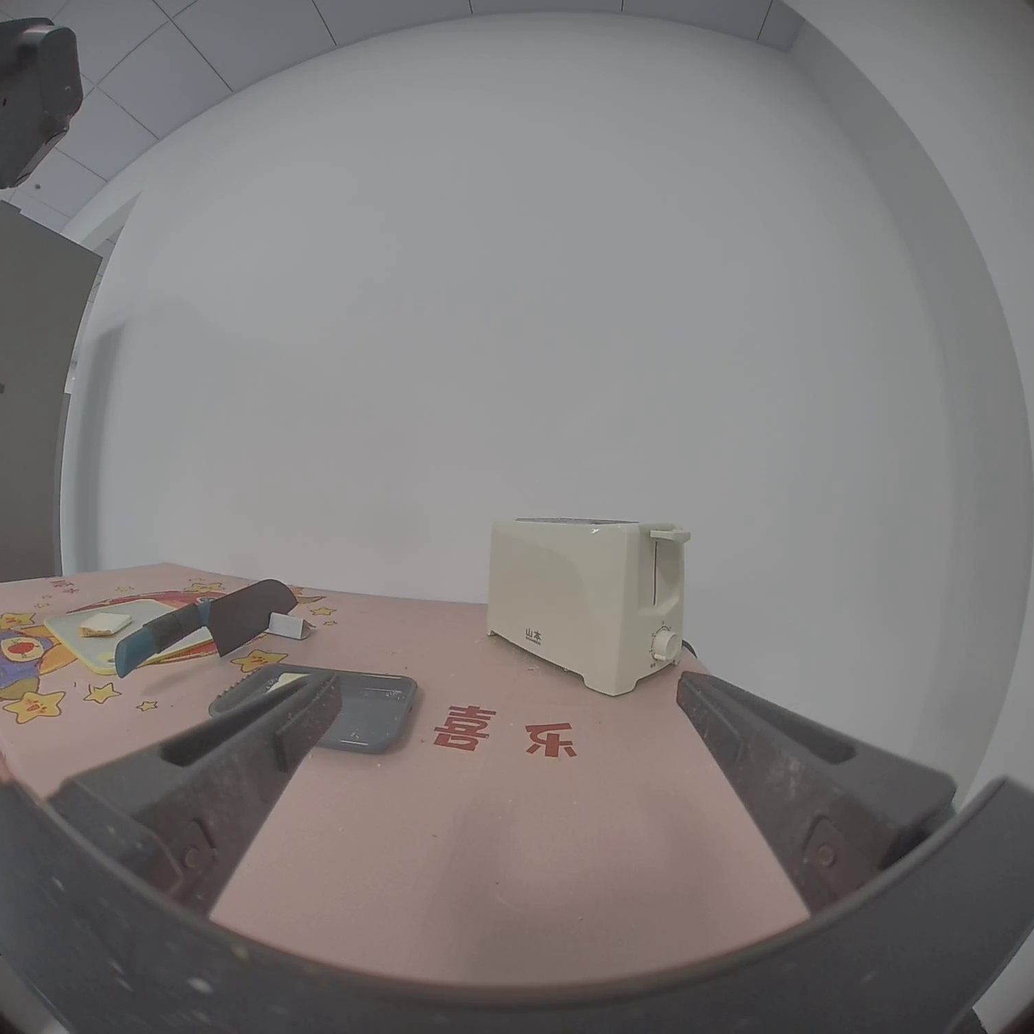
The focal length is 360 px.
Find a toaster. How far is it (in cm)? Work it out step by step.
Pixel: (588, 593)
Opposite edges: (581, 677), (591, 519)
Apparent size = sqrt((591 - 581)**2 + (677 - 519)**2) = 158 px
Real size ~ 15.7 cm
Depth = focal length * real size / apparent size = 360 * 15.7 / 158 = 35.8 cm
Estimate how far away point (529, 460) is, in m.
0.649
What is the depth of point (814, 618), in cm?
58.6
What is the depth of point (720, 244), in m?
0.620
